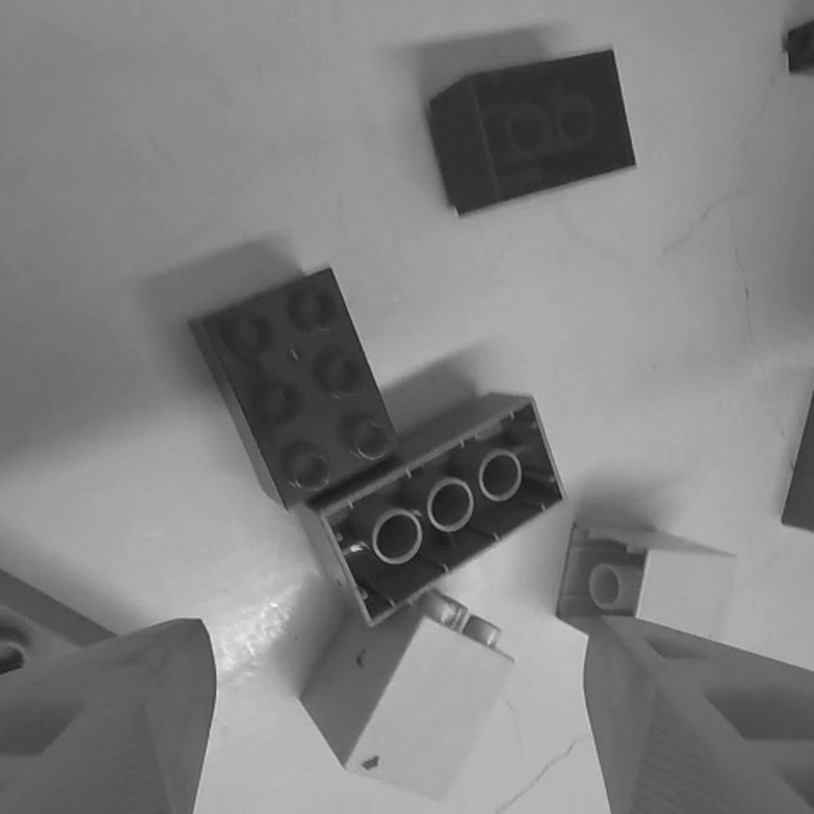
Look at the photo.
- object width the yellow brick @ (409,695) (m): 0.04
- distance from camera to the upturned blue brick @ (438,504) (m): 0.17
